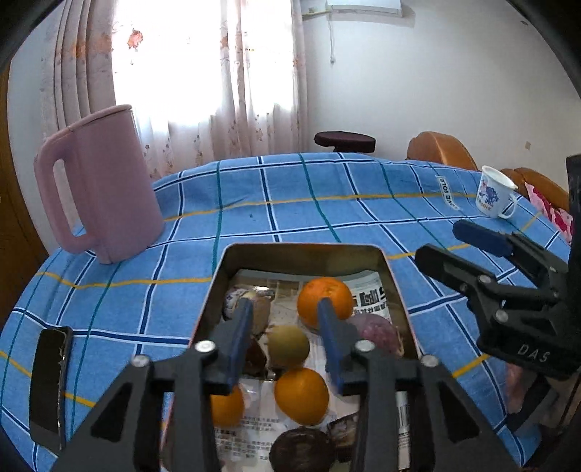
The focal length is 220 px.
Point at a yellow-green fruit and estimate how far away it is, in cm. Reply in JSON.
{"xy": [287, 346], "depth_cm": 11.9}
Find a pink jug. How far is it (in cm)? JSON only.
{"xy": [98, 188], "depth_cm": 20.6}
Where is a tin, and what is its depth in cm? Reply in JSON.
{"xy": [301, 254], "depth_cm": 21.2}
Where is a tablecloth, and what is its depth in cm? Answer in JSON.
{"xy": [290, 203], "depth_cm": 35.8}
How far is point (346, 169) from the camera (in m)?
0.384
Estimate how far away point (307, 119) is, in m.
2.138
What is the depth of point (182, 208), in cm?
36.1
